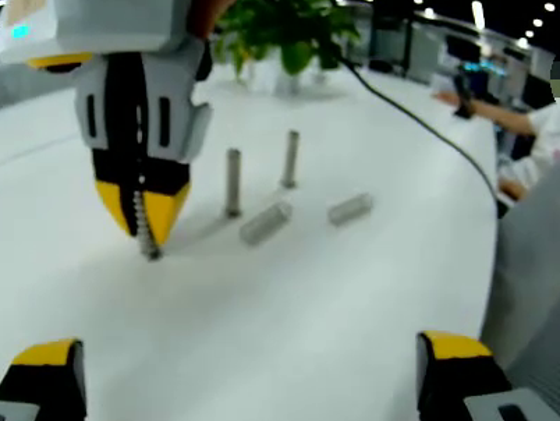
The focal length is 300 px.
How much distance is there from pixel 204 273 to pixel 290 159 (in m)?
0.148

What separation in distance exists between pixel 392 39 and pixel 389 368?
5.688 meters

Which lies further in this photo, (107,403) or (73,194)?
(73,194)

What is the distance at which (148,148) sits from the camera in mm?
143

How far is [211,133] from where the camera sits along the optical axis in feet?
1.397

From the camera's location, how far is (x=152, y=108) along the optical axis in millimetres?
130

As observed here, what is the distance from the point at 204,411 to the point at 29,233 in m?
0.217

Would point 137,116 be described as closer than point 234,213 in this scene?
Yes

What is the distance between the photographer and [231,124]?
1.533 ft

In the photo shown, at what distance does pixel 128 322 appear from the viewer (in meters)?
0.150

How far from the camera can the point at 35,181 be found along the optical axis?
266 mm

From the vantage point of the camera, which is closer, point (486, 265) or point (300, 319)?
point (300, 319)

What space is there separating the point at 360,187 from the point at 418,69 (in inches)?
205.32

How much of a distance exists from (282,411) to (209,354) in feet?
0.165

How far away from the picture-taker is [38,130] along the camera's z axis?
41.1 centimetres

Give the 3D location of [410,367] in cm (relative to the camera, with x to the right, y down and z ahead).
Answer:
(7.9, 9.1, 14.5)

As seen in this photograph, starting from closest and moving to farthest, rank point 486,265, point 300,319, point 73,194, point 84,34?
point 84,34 → point 300,319 → point 486,265 → point 73,194

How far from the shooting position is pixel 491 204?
331mm

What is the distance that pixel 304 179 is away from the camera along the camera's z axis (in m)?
0.325

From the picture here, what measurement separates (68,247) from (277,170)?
0.764ft

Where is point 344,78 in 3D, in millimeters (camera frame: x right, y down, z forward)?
(287, -554, 1154)

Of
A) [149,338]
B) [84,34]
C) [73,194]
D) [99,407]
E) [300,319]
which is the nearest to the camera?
[84,34]

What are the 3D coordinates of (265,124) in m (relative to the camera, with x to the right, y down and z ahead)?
(-0.023, -0.143, 0.480)
